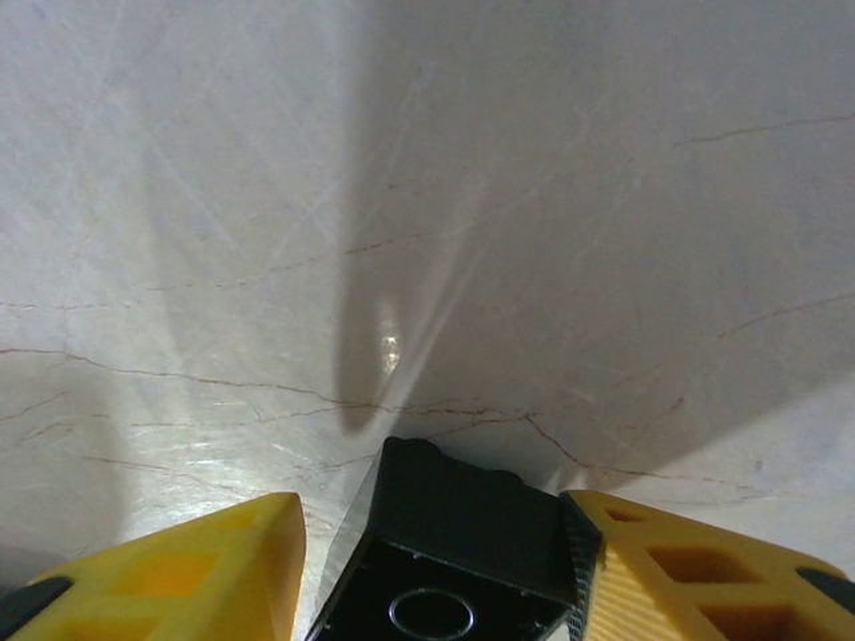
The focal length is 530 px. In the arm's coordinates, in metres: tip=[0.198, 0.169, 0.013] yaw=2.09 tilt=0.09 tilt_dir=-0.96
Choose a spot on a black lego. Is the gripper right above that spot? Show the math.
Black lego: at (468, 522)
Where the gripper would land: (429, 520)
Error right in the image ≈ 0.007 m
Error up in the image ≈ 0.014 m
Image right, in the arm's axes = (cos(yaw), sin(yaw)) = (cos(2.09), sin(2.09)) = (-0.496, 0.868)
Image up, in the arm's axes = (-sin(yaw), cos(yaw)) = (-0.868, -0.496)
Move = error right × image right + error up × image up = 0.007 × (-0.496, 0.868) + 0.014 × (-0.868, -0.496) = (-0.016, -0.001) m
Goal = tip + move = (0.198, 0.169) + (-0.016, -0.001) = (0.182, 0.168) m
Distance to move = √((-0.016)² + (-0.001)²) = 0.016 m
Lined up (within 0.02 m)? 0.016 < 0.02, so yes
